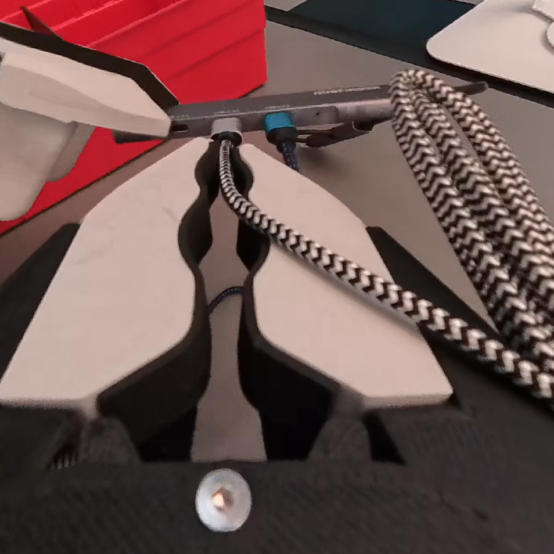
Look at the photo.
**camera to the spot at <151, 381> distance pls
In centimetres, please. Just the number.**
7.0

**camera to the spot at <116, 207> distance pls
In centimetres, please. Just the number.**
9.7

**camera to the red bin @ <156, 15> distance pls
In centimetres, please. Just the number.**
26.8

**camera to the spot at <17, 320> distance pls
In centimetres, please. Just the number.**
7.5

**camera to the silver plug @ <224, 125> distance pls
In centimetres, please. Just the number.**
14.8

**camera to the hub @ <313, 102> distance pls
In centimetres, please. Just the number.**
16.2

